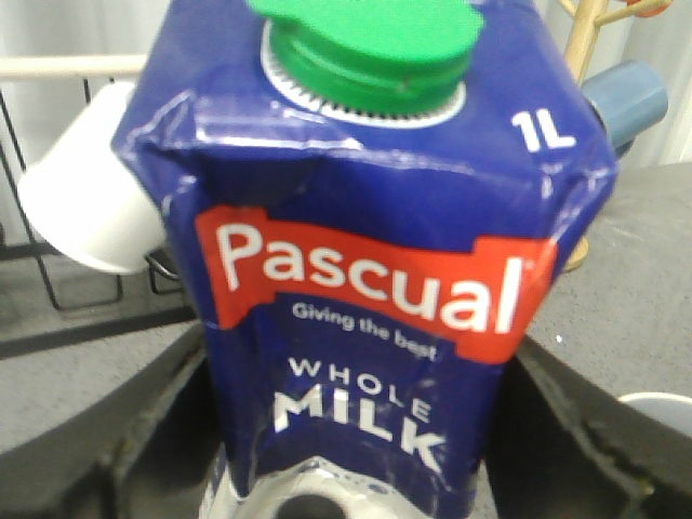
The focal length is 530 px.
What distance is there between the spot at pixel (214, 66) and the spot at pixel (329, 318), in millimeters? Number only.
39
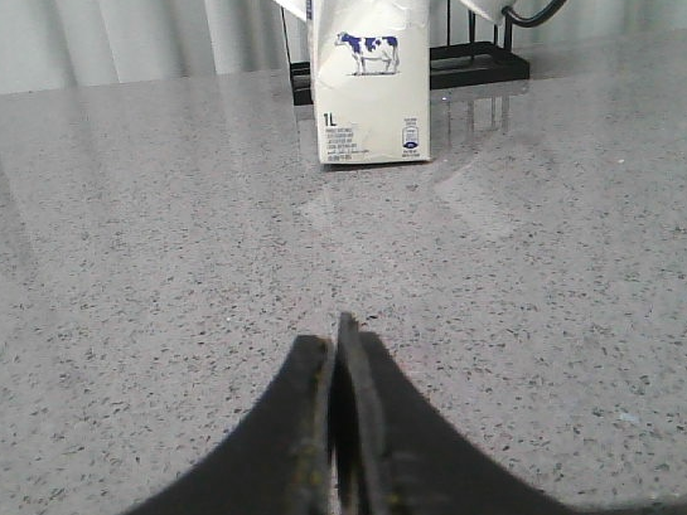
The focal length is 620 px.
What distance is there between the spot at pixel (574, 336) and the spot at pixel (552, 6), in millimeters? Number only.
392
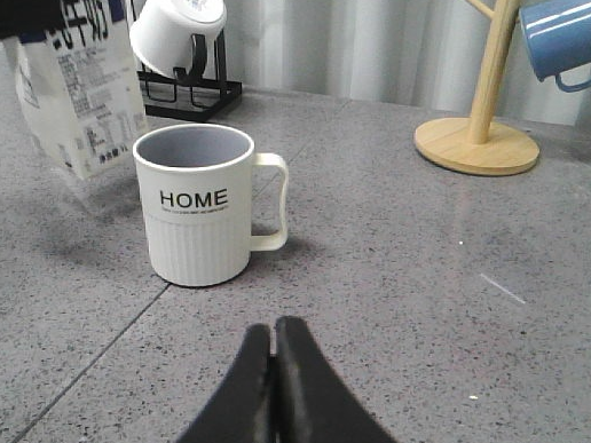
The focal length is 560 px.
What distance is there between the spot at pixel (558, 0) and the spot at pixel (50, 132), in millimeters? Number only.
459
